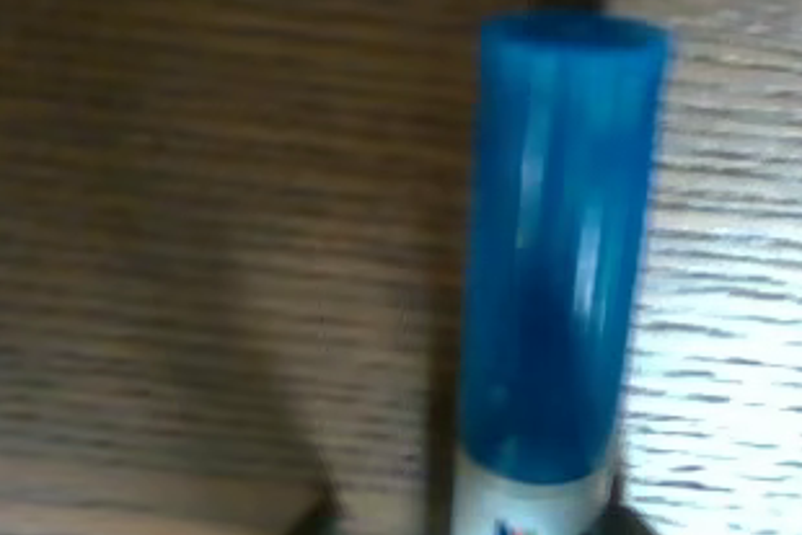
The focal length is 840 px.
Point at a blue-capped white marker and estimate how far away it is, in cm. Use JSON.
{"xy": [570, 60], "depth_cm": 6.0}
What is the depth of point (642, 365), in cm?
8.9
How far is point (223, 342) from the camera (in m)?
0.085
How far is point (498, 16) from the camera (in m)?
0.068
